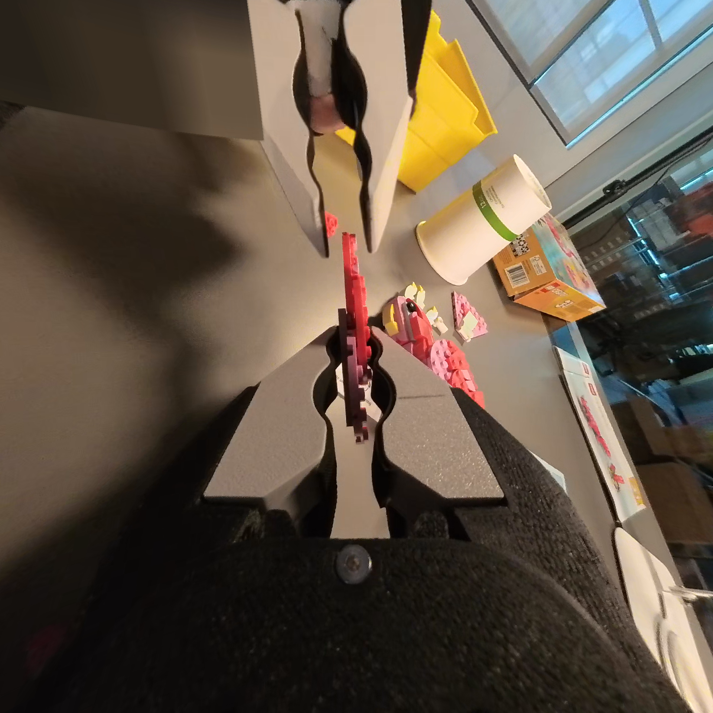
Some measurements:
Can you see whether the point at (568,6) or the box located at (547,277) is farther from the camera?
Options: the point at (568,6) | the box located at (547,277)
the point at (568,6)
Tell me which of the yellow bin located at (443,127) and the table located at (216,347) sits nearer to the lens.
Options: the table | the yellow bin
the table
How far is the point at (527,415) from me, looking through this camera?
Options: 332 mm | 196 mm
332 mm
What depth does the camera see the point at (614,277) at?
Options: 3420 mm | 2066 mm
3420 mm
